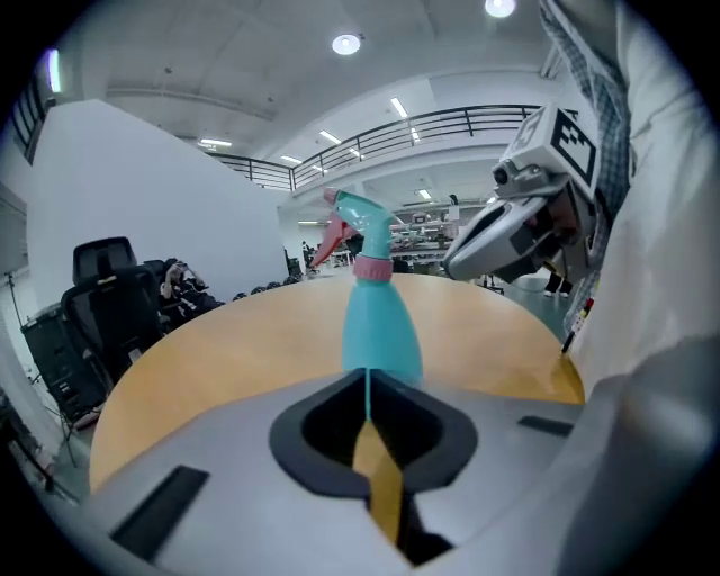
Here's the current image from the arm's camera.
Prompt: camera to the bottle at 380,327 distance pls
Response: It's 11.6 centimetres away.

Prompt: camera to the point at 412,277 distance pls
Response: It's 71.1 centimetres away.

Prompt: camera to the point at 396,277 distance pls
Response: It's 74.3 centimetres away.

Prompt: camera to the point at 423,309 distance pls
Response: It's 36.6 centimetres away.

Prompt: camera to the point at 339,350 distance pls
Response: It's 25.9 centimetres away.

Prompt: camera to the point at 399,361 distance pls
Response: It's 11.3 centimetres away.

